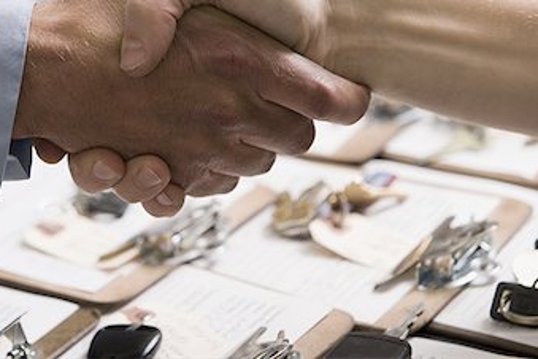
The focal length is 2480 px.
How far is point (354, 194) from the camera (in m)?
1.724
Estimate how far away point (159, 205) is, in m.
1.649
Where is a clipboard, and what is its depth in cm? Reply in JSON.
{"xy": [443, 297], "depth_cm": 161.1}
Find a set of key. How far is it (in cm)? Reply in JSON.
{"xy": [326, 205], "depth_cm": 172.4}
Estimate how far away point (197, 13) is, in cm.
163.9
